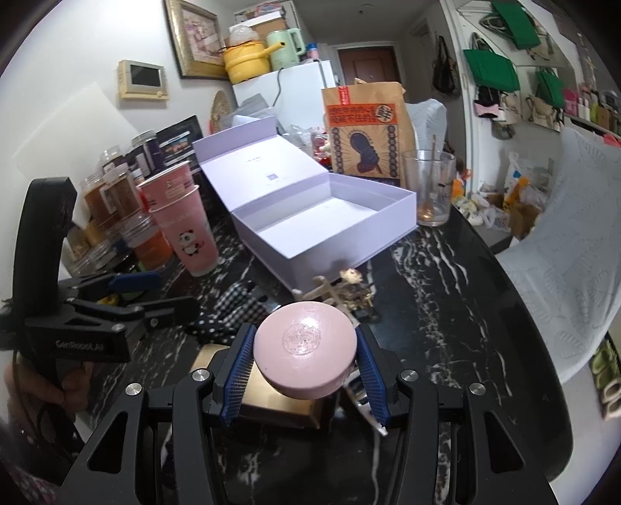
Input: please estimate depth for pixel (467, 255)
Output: Depth: 10.5 in.
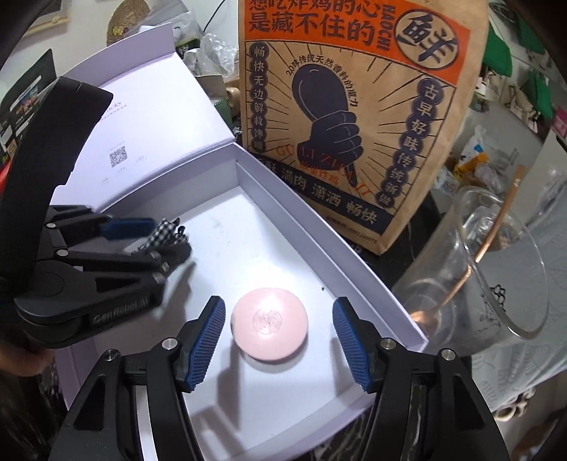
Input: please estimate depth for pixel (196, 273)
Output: Depth: 6.8 in.
